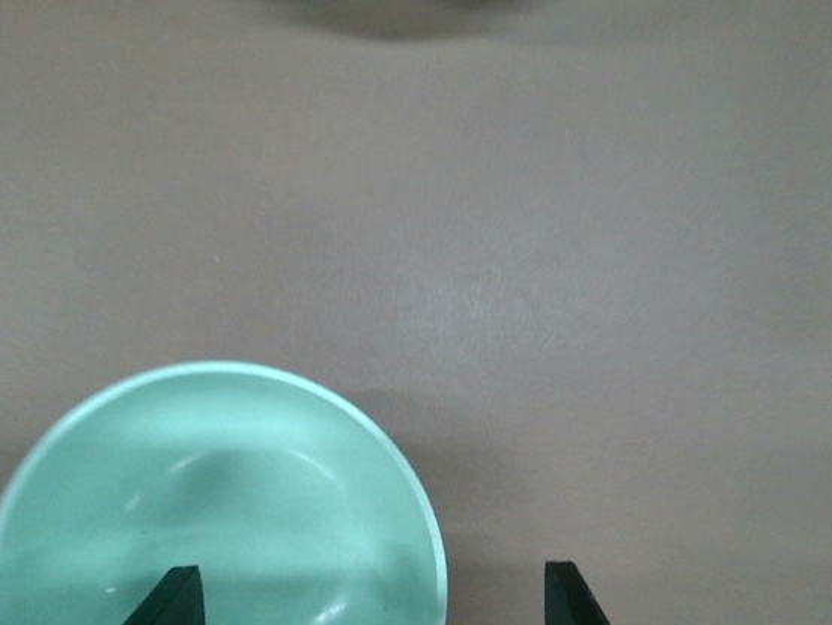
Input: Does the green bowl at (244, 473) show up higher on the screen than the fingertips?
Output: Yes.
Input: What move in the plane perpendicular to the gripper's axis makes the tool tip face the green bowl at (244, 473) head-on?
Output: The move is 4.5 cm to the left and 1.9 cm up.
